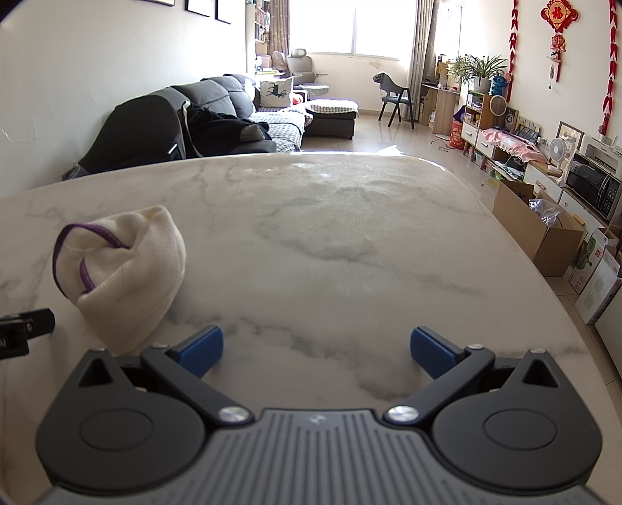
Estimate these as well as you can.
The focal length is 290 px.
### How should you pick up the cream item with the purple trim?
Pinch a fold of it gently

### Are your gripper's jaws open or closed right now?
Open

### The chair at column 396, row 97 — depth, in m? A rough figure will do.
3.6

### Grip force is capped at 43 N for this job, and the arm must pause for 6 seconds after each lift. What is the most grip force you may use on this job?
43 N

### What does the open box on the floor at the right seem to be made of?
Cardboard

